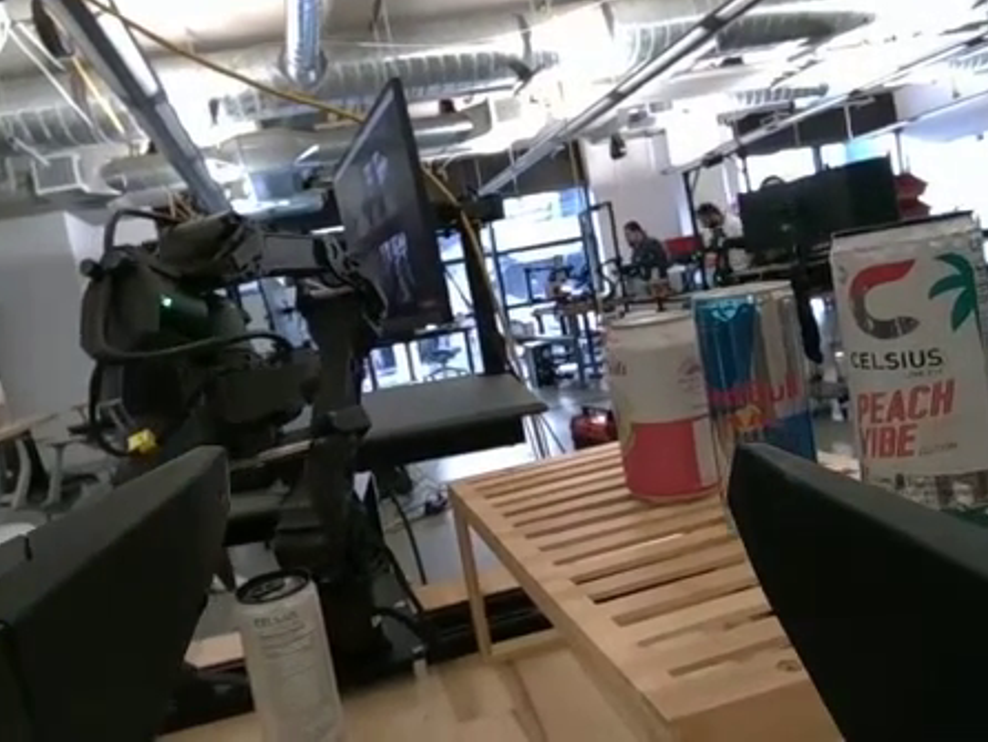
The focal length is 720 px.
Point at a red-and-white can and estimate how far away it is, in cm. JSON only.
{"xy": [654, 357], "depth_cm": 46.0}
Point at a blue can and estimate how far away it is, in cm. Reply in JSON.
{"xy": [747, 317], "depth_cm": 38.1}
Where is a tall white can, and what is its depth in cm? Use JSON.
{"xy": [909, 266], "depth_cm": 29.7}
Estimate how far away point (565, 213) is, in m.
5.394
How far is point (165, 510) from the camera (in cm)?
8.5
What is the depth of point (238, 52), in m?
4.258
